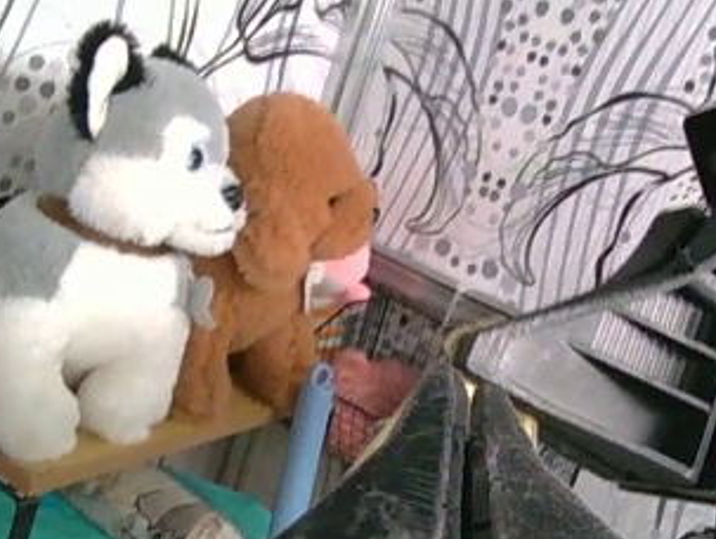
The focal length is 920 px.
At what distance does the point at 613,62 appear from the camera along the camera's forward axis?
807 mm

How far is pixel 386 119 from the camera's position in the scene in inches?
37.32

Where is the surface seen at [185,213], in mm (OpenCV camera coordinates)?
(-96, -31, 539)

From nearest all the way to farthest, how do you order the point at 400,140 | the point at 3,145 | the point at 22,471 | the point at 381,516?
the point at 381,516 → the point at 22,471 → the point at 3,145 → the point at 400,140

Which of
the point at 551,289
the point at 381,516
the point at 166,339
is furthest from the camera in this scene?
the point at 551,289

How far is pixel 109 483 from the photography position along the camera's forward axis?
674 millimetres

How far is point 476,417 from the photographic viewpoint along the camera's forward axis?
12.4cm

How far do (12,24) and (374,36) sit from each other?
0.38 meters

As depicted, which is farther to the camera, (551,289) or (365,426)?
(551,289)

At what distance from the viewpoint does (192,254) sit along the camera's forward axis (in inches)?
22.23

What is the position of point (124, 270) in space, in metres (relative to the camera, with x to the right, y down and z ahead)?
(-0.131, 0.001, 0.544)

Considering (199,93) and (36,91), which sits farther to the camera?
(36,91)

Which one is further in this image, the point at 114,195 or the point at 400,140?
the point at 400,140

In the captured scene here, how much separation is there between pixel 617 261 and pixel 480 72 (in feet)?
0.74

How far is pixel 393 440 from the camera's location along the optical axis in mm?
113

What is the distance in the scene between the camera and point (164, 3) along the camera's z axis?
75.5cm

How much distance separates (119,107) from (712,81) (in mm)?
496

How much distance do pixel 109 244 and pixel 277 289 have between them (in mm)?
125

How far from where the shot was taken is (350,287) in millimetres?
852

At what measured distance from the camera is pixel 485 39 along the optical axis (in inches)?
34.63

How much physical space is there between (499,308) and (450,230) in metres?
0.10

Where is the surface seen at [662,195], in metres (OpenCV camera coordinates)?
(0.267, -0.065, 0.784)
